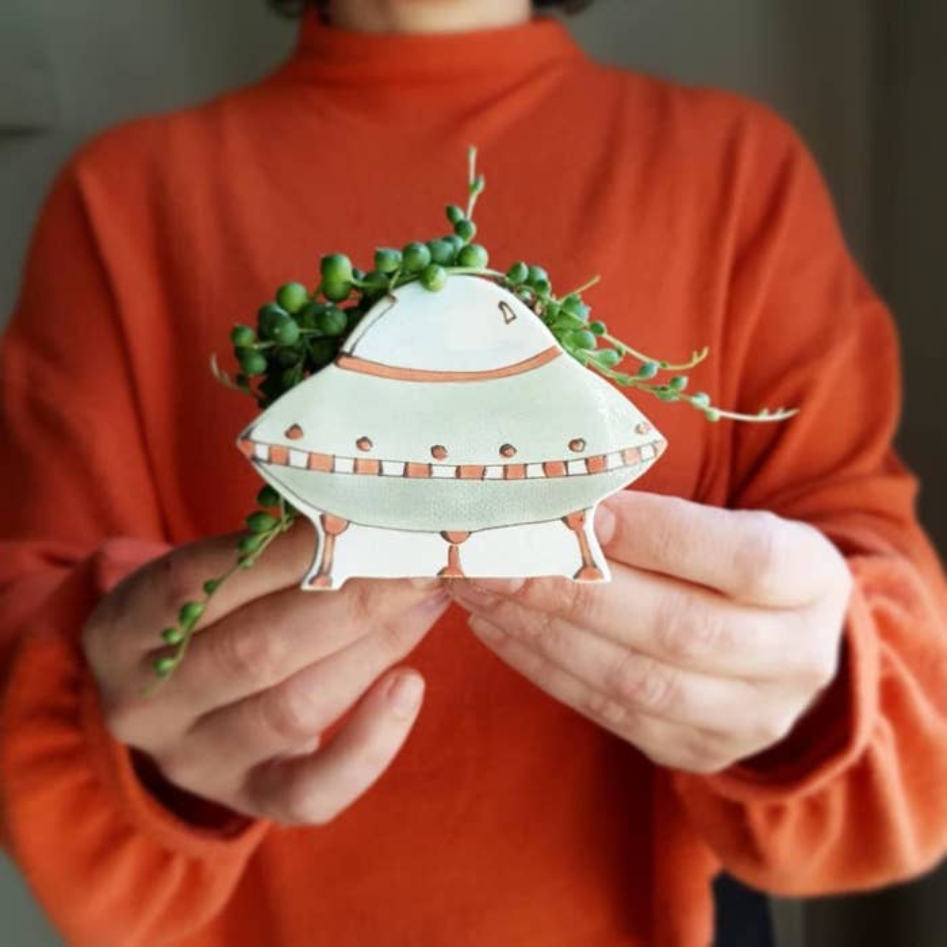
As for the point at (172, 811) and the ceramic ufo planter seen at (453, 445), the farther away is the point at (172, 811).
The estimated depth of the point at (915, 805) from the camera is 0.572 metres.
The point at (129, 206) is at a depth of 0.621 metres.
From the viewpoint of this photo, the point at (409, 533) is 0.426 metres away.
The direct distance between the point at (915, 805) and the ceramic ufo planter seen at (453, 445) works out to 0.261 metres.
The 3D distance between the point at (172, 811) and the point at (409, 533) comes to 0.188 metres.
